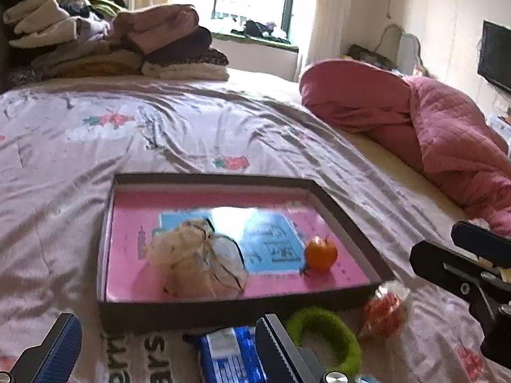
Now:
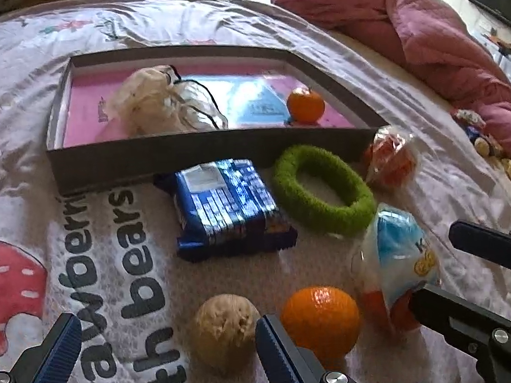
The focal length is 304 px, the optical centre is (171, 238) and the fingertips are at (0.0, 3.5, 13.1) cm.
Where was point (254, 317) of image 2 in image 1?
out of view
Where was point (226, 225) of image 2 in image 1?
out of view
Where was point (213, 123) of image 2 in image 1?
[237, 281]
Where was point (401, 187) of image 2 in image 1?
[391, 336]
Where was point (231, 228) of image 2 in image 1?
out of view
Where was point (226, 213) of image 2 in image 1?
[237, 379]
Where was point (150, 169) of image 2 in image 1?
[180, 325]
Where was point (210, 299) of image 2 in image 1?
out of view
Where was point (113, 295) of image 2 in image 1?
out of view
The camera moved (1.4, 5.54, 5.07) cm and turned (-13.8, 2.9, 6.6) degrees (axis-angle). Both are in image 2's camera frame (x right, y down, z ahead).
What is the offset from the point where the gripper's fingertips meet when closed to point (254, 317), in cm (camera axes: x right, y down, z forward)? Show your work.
Match in image 1: out of view, so can't triangulate
Estimated depth ~ 13.0 cm
Right of the camera ~ 3.7 cm
Down from the camera ~ 3.5 cm
From the fingertips = (right, down, depth) - fingertips = (3.7, 3.5, 13.0) - (0.0, 3.5, 13.1) = (3.7, 0.0, -0.1) cm
Between the fingers? maybe
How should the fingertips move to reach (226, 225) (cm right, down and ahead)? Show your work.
Match in image 1: out of view, so can't triangulate
Estimated depth ~ 15.0 cm
Right of the camera = (x - centre x) * depth / focal length = (226 - 171) * 15.0 / 304 = 2.7 cm
Down from the camera = (y - centre y) * depth / focal length = (225 - 238) * 15.0 / 304 = -0.6 cm
From the fingertips = (right, down, depth) - fingertips = (2.7, -0.6, 15.0) - (0.0, 3.5, 13.1) = (2.7, -4.1, 1.9) cm
Between the fingers? no
